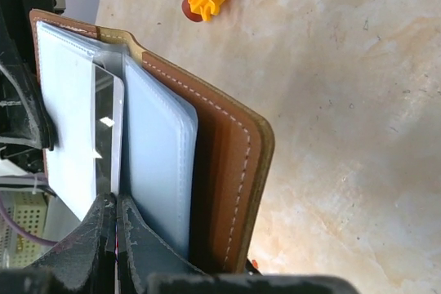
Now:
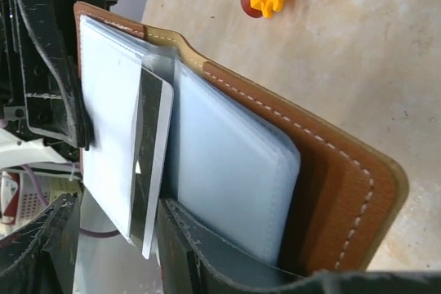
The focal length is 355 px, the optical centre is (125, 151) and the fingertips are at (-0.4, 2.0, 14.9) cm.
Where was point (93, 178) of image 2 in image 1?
[59, 179]
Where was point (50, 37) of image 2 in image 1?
[3, 46]
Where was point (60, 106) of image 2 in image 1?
[20, 112]
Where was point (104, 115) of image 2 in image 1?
[65, 115]
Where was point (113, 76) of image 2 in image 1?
[71, 76]
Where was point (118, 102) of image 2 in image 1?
[76, 101]
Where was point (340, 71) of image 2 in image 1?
[273, 67]
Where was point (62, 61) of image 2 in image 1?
[18, 68]
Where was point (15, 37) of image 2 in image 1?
out of view
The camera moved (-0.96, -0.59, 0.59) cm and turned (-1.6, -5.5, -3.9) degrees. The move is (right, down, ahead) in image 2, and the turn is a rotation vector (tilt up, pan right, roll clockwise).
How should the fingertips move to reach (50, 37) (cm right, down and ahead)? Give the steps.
Same point in image 1: (3, 46)
Lens distortion: small
Corrected for the turn = (3, 46) rotated by (1.6, 5.5, 3.9) degrees = (47, 31)
Parallax in y = 31 − 37 = -6 px, too small to triangulate
Estimated depth ≈ 20.4 cm
Right of the camera = (x − centre x) × depth / focal length = (50 − 125) × 20.4 / 355 = -4.3 cm
Down from the camera = (y − centre y) × depth / focal length = (37 − 151) × 20.4 / 355 = -6.6 cm
Offset = (right, down, depth) − fingertips = (-4.3, -6.6, 20.4) − (-0.4, 2.0, 14.9) = (-3.9, -8.6, 5.5) cm
Between the fingers? no
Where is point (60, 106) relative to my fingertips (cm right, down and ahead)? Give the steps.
Same point in image 1: (20, 112)
Lens distortion: small
Corrected for the turn = (20, 112) rotated by (1.6, 5.5, 3.9) degrees = (59, 97)
Parallax in y = 97 − 106 = -9 px, too small to triangulate
Estimated depth ≈ 22.0 cm
Right of the camera = (x − centre x) × depth / focal length = (60 − 125) × 22.0 / 355 = -4.0 cm
Down from the camera = (y − centre y) × depth / focal length = (106 − 151) × 22.0 / 355 = -2.8 cm
Offset = (right, down, depth) − fingertips = (-4.0, -2.8, 22.0) − (-0.4, 2.0, 14.9) = (-3.6, -4.8, 7.1) cm
Between the fingers? no
